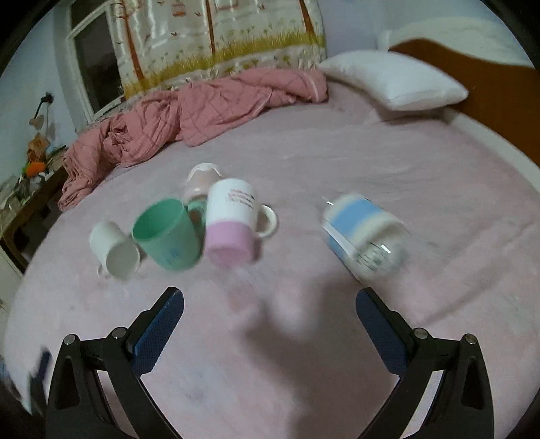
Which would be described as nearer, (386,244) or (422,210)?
(386,244)

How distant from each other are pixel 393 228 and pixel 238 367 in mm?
208

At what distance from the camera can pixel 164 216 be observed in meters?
0.311

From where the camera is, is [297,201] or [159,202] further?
[297,201]

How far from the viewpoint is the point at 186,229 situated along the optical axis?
0.279 m

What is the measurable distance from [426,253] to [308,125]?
1.874ft

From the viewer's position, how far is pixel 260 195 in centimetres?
39.7

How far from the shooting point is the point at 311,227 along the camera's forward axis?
308 millimetres

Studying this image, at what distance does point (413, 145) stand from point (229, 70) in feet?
3.300

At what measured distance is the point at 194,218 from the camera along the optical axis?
0.316 m

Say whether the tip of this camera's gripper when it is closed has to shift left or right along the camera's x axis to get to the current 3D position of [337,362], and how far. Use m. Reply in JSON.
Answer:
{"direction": "right", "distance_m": 0.063}

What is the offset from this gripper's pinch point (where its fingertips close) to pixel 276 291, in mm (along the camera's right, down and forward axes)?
(7, 38, 110)

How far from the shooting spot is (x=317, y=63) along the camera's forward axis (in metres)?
0.852

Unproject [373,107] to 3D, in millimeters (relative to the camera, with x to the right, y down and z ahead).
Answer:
(384, -451, 603)

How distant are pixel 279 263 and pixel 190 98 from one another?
91.9 centimetres

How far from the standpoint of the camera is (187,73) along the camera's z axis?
86.4 cm

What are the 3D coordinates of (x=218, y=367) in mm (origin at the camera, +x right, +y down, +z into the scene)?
(-54, 146, 178)

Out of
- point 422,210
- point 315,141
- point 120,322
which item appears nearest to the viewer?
point 120,322

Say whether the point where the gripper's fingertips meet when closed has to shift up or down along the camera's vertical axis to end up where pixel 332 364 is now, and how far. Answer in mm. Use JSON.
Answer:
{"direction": "down", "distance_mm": 92}

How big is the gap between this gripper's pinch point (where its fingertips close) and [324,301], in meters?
0.113

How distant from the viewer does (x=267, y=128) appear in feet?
2.264

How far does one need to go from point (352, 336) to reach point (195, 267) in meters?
0.234

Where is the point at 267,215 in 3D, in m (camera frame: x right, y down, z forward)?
(-0.003, -0.022, 0.336)

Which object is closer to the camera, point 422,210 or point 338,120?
point 422,210

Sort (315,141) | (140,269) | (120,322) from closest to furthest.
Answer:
(120,322), (140,269), (315,141)

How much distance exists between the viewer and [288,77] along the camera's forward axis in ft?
2.634

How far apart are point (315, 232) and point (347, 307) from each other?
126 millimetres
